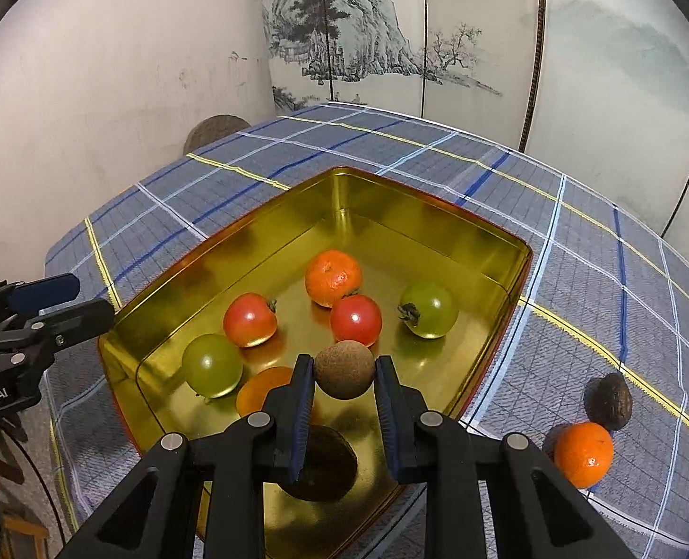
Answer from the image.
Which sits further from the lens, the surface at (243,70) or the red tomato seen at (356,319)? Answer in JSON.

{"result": "surface at (243,70)"}

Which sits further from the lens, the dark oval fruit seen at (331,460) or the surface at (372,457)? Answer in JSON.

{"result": "surface at (372,457)"}

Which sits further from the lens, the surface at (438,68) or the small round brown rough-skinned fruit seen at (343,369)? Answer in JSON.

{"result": "surface at (438,68)"}

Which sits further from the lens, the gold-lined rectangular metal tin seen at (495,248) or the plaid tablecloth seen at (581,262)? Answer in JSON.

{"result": "plaid tablecloth"}

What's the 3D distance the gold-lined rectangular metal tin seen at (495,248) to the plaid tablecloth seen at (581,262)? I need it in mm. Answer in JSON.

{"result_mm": 136}

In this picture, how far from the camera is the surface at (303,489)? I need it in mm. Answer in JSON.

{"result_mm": 102}

